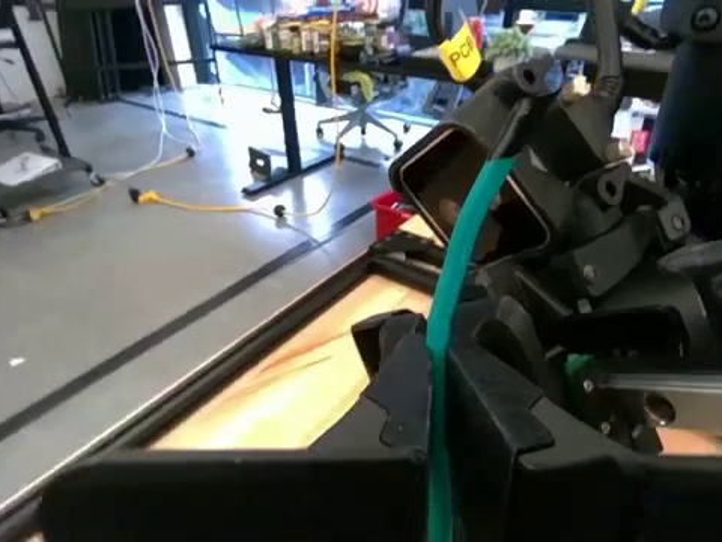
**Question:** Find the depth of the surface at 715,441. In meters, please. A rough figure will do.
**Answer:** 0.37 m

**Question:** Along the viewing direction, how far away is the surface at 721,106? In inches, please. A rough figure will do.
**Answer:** 6 in

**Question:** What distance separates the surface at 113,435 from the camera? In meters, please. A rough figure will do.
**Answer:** 0.38 m

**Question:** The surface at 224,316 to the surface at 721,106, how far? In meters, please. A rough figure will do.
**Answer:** 1.88 m

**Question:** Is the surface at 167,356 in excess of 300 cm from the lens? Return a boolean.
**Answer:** false

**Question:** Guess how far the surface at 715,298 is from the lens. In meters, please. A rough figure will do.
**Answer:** 0.10 m

